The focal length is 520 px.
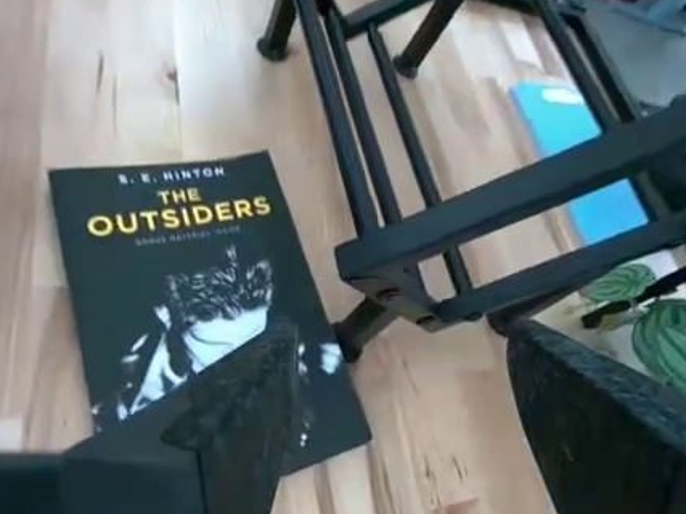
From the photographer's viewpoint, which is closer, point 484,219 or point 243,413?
point 243,413

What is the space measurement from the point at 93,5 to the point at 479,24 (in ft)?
1.400

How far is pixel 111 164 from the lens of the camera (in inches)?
13.81

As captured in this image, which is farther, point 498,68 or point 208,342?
point 498,68

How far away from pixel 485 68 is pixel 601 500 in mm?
578

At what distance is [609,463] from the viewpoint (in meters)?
0.070

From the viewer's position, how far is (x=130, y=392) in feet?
0.911

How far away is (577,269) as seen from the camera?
0.296 metres

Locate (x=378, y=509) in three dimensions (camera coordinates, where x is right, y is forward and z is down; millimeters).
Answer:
(21, 311, 151)

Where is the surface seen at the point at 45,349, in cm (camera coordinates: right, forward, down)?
(-16.0, 28.5, 5.0)

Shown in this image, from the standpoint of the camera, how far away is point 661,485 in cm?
6.1

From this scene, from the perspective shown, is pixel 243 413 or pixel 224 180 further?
pixel 224 180

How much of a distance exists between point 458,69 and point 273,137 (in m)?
0.254

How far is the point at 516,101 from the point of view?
1.879 feet

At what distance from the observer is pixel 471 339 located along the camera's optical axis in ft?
1.299

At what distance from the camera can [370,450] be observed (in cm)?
32.6

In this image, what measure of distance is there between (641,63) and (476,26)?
2.642m

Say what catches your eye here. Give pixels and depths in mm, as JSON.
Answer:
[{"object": "dark book", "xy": [198, 293], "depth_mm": 315}, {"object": "rack", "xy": [495, 220], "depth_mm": 210}]
